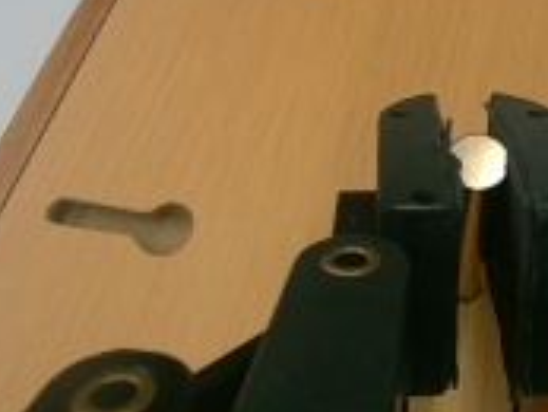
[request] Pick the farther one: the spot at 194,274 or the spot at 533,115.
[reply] Between the spot at 194,274 and the spot at 533,115, the object deeper in the scene is the spot at 194,274.
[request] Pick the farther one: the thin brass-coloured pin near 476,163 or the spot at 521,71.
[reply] Between the thin brass-coloured pin near 476,163 and the spot at 521,71, the object deeper in the scene is the spot at 521,71.
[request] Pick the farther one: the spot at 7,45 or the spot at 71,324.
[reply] Between the spot at 7,45 and the spot at 71,324, the object deeper in the scene is the spot at 7,45.
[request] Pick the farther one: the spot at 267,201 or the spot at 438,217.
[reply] Between the spot at 267,201 and the spot at 438,217, the object deeper in the scene is the spot at 267,201.
